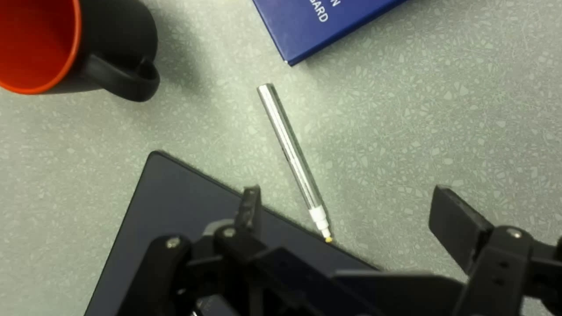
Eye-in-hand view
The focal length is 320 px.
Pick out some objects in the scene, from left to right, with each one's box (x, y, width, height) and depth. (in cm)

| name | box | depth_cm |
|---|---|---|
| black mug | [0, 0, 160, 102] | 22.5 |
| dark gray tablet | [85, 152, 289, 164] | 27.3 |
| blue box | [253, 0, 153, 66] | 19.4 |
| silver marker pen | [257, 83, 75, 160] | 24.3 |

